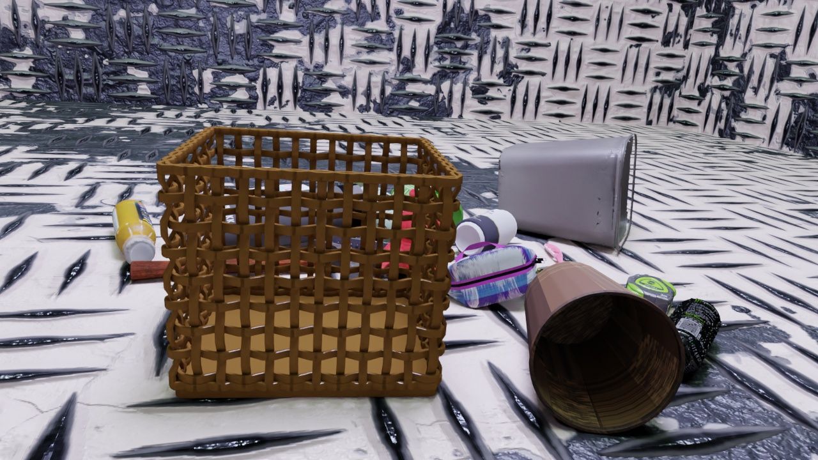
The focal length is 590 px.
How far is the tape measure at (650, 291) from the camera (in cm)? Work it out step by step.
Edge pixels: (628, 277), (671, 304)
Actual size across the view ≈ 7.0 cm
Size in pixels = √((671 - 628)² + (304 - 277)²) = 51 px
Distance = focal length · actual size / size in pixels = 590 · 7.0 / 51 = 81.0 cm
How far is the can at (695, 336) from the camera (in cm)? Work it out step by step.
Edge pixels: (681, 301), (699, 367)
Actual size across the view ≈ 7.8 cm
Size in pixels = √((699 - 681)² + (367 - 301)²) = 68 px
Distance = focal length · actual size / size in pixels = 590 · 7.8 / 68 = 67.7 cm
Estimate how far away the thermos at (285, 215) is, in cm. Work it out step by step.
Edge pixels: (224, 218), (361, 220)
Actual size across the view ≈ 21.2 cm
Size in pixels = √((361 - 224)² + (220 - 218)²) = 137 px
Distance = focal length · actual size / size in pixels = 590 · 21.2 / 137 = 91.3 cm
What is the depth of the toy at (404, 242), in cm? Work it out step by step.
Edge pixels: (410, 189), (402, 268)
Actual size across the view ≈ 11.5 cm
Size in pixels = √((410 - 402)² + (268 - 189)²) = 79 px
Distance = focal length · actual size / size in pixels = 590 · 11.5 / 79 = 85.9 cm
